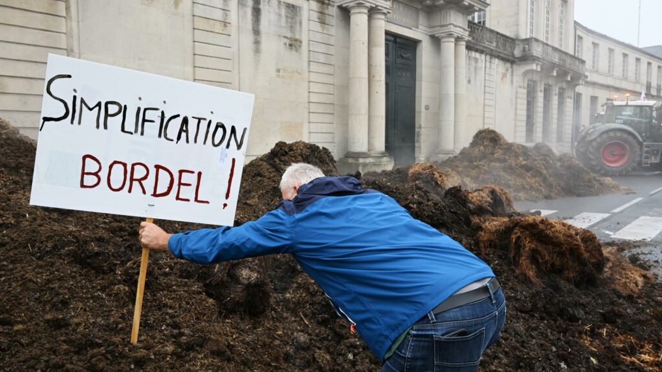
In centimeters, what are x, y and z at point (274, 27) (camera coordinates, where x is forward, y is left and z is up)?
(1159, 141, 398)

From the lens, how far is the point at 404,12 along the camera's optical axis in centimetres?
1619

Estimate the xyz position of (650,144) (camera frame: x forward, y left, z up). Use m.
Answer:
(18.82, -13.07, 1.68)

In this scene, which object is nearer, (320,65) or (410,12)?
(320,65)

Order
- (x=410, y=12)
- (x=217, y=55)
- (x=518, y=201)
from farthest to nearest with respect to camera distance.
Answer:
1. (x=410, y=12)
2. (x=518, y=201)
3. (x=217, y=55)

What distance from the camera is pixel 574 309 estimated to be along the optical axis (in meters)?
4.43

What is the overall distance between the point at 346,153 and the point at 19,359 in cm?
1153

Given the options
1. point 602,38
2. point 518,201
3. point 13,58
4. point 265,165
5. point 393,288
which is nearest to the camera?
point 393,288

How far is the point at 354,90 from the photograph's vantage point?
1321 centimetres

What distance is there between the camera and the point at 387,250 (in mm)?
2091

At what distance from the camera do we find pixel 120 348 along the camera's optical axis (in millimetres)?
2705

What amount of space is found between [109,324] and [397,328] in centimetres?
193

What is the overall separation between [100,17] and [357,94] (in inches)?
271

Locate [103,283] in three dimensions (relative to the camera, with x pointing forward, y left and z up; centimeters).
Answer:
(323, 159, -68)

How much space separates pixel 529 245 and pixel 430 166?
4.10 meters

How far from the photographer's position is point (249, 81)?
11154 mm

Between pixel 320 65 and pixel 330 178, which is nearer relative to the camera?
pixel 330 178

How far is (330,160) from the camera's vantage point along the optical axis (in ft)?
23.0

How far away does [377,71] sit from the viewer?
1372cm

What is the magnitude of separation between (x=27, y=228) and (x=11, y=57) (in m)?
5.37

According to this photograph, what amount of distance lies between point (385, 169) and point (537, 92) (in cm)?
1698

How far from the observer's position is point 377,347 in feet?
6.82

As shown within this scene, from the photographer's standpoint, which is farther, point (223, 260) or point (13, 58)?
point (13, 58)
